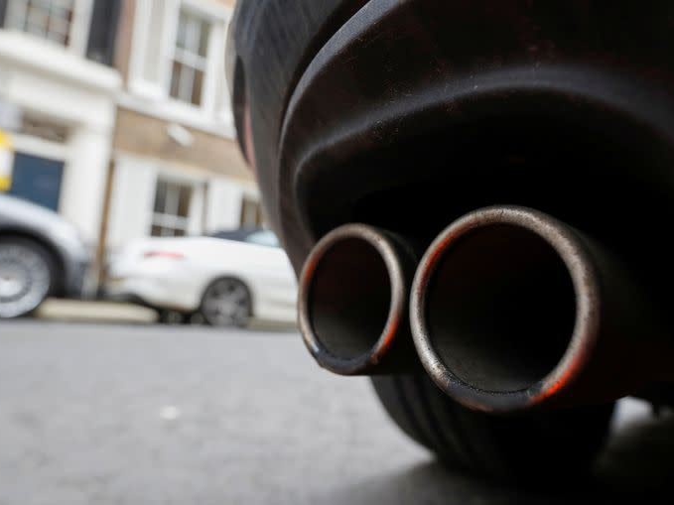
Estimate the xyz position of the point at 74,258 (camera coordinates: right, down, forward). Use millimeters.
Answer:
(-1886, 43, 4530)

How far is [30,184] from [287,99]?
8467mm

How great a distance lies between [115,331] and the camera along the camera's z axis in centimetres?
409

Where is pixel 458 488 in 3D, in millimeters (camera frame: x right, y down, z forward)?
(246, 481, 1263)

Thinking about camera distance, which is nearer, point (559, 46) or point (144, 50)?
point (559, 46)

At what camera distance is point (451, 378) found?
0.59 metres

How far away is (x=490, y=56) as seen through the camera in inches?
21.4

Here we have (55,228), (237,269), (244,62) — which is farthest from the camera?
(237,269)

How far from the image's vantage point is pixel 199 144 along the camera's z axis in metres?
9.48

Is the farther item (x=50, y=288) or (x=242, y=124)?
(x=50, y=288)

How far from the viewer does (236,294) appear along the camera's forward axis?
5.40 metres

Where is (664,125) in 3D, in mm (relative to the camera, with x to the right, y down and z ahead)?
(252, -98, 474)

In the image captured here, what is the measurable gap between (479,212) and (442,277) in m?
0.09

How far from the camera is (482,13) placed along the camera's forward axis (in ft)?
1.72

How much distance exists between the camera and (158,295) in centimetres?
494

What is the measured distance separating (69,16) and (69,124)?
1509 millimetres

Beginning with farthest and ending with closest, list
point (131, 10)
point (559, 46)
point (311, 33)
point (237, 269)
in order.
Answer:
point (131, 10) → point (237, 269) → point (311, 33) → point (559, 46)

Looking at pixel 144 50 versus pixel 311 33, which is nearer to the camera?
pixel 311 33

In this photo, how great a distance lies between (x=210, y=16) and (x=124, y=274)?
570 cm

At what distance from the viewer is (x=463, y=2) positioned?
0.53 meters

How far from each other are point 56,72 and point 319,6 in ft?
28.0

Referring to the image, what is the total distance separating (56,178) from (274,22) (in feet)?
27.9

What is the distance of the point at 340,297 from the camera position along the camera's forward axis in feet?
2.69
